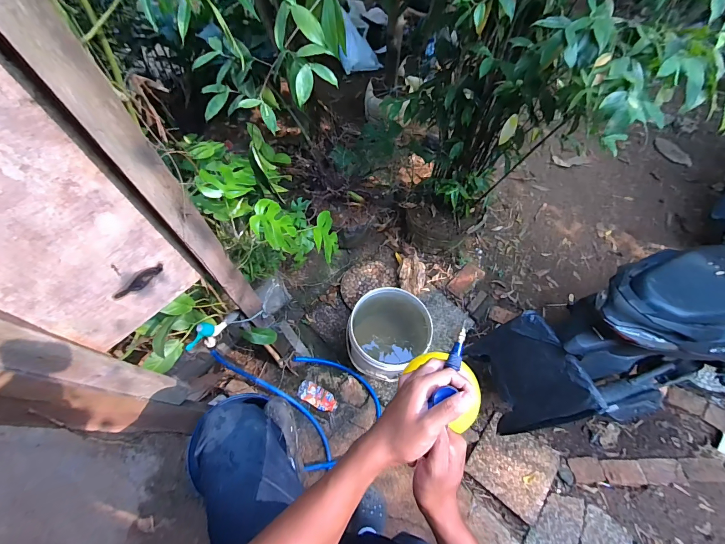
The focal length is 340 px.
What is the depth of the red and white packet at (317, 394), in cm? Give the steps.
Edge pixels: (299, 386), (336, 408)
Actual size ≈ 17.9 cm
Size in pixels = √((336 − 299)² + (408 − 386)²) = 43 px
Distance = focal length × actual size / size in pixels = 340 × 17.9 / 43 = 141.5 cm
